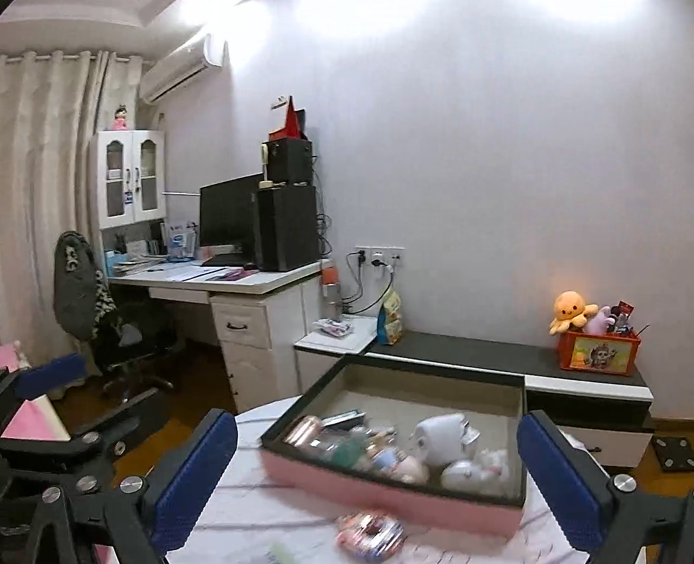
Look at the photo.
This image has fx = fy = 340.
How far does the tray at [382, 495] lie from the point of view of this shot in metres?
About 0.26m.
How far into the scene is the surface at [334, 302], counting from the camera in metres?
About 1.59m.
For the surface at [193, 378] and the surface at [179, 454], which is farther from the camera?
The surface at [193, 378].
I'm trying to tell which is farther from the camera, the surface at [486, 506] or the surface at [228, 388].
The surface at [228, 388].
camera to the surface at [357, 271] distance pls
Measure in metres.
About 1.59m.
What is the Euclidean distance between the surface at [268, 47] and the tray at [382, 495] in metres?
About 2.13m.
